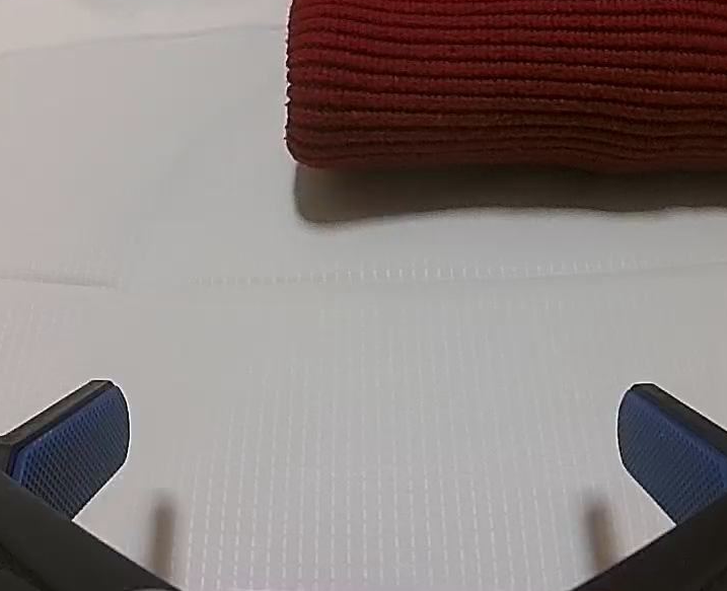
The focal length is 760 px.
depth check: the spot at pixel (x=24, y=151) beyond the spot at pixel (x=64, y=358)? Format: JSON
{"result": true}

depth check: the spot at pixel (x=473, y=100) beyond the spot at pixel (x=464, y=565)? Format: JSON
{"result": true}

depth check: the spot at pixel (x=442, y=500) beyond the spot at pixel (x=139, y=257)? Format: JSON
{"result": false}

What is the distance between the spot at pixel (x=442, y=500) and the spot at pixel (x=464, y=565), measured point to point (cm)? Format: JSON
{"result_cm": 1.9}

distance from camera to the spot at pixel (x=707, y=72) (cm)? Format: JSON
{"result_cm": 21.4}

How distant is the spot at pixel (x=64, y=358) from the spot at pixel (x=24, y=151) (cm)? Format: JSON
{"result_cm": 10.7}

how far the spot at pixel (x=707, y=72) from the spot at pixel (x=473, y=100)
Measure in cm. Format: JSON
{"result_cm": 7.8}

